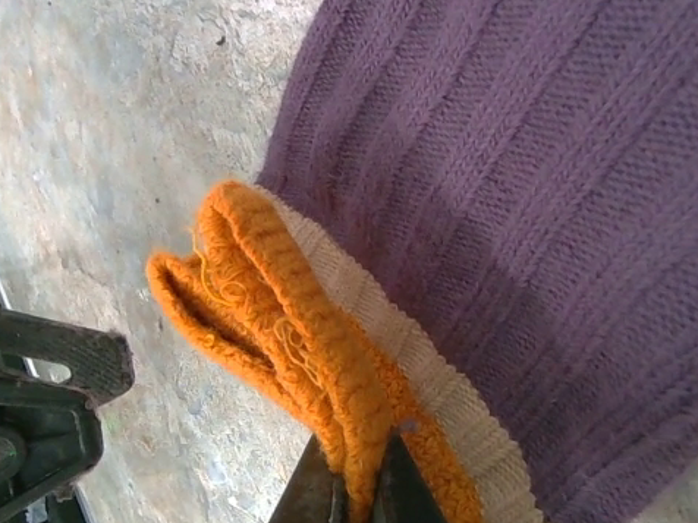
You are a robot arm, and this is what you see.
dist the surface at (403, 207) to the orange cuff at (266, 320): 4 centimetres
distance from camera to the purple sock at (559, 158): 8 centimetres
the surface at (140, 142) camera depth: 18 centimetres
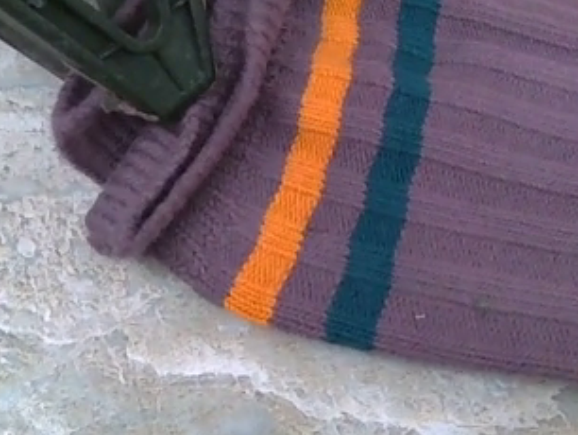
dist the surface at (204, 207) to the cuff at (159, 173): 1 centimetre
distance from camera to the cuff at (159, 173): 15 centimetres
the surface at (414, 125) camera depth: 15 centimetres
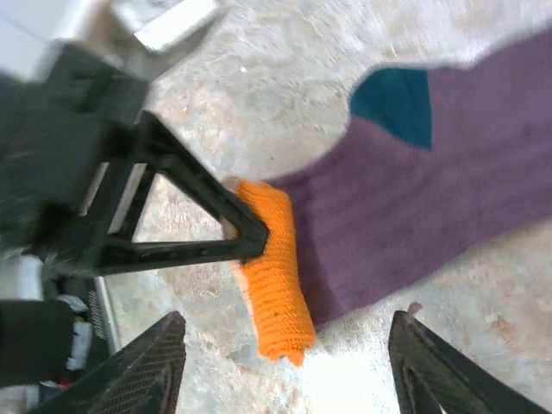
dist the surface at (116, 313) to the orange cuff at (274, 285): 18 centimetres
distance from camera to the orange cuff at (274, 285): 16 centimetres
the surface at (116, 313) camera depth: 27 centimetres
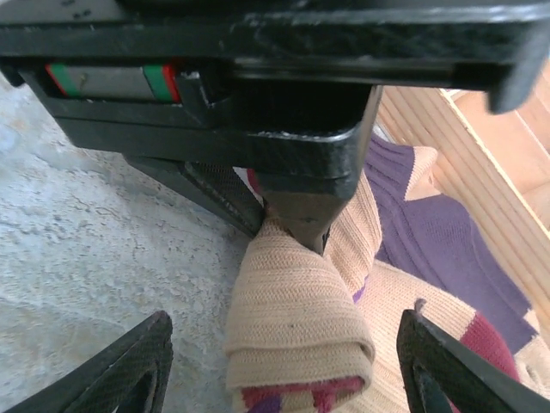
dist the folded tan sock at (292, 327) to the surface at (199, 239): 6 centimetres
distance from camera to the surface at (51, 366): 10 centimetres
the surface at (184, 97) camera depth: 6 centimetres
